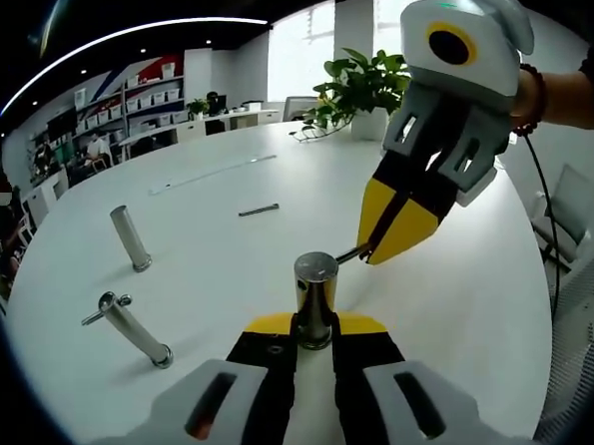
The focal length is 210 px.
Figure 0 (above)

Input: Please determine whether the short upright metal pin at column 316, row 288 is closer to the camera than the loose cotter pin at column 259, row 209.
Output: Yep
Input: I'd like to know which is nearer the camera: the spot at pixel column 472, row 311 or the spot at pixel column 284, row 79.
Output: The spot at pixel column 472, row 311 is in front.
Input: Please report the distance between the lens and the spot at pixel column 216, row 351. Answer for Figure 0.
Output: Estimated at 4.4 in.
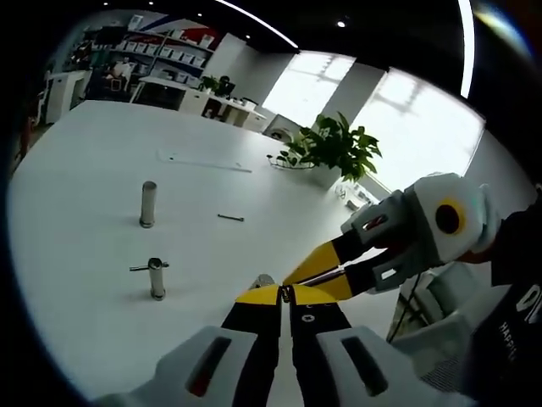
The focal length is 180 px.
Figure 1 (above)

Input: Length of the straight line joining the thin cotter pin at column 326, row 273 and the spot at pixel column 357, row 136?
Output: ~31.6 in
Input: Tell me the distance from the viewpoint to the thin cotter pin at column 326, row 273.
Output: The thin cotter pin at column 326, row 273 sits about 5.0 in away.
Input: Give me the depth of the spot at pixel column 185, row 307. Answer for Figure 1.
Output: 6.2 in.
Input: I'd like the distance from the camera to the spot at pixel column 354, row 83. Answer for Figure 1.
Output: Approximately 90.5 in.
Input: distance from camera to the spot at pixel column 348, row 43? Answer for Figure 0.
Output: That's 78.5 in.
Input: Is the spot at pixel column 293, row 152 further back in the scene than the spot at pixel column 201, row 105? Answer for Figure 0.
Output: Nope
